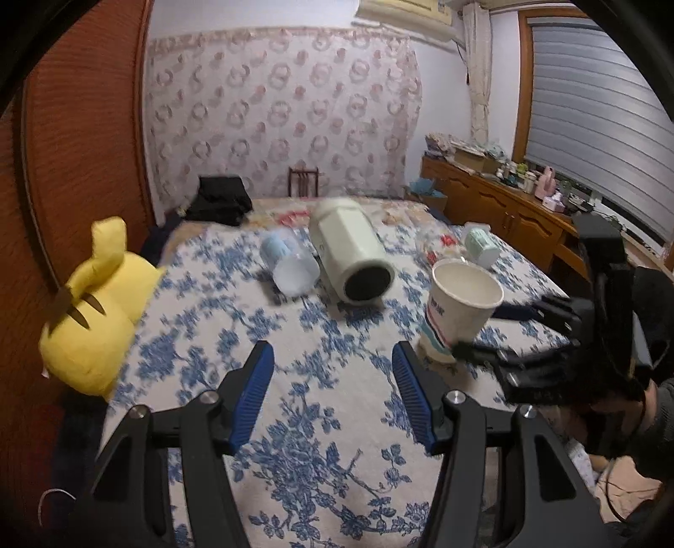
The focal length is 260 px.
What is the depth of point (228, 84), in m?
1.423
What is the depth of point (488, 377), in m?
0.217
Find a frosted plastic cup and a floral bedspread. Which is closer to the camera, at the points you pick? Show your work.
Frosted plastic cup: at (295, 271), depth: about 29.1 cm
Floral bedspread: at (331, 468), depth: about 14.8 cm
Comparison: 14.8 < 29.1
Closer: floral bedspread
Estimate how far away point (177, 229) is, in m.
0.952
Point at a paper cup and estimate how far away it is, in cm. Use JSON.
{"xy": [445, 324], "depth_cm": 20.5}
